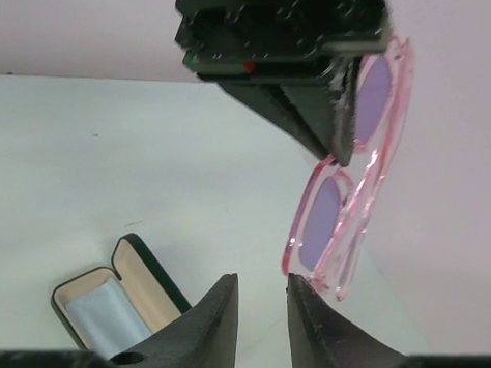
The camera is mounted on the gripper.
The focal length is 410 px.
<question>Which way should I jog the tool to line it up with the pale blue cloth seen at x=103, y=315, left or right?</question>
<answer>Left</answer>
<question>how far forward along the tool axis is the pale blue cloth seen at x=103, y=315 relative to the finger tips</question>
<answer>0.117 m</answer>
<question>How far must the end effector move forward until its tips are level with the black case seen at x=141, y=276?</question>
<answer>0.138 m</answer>
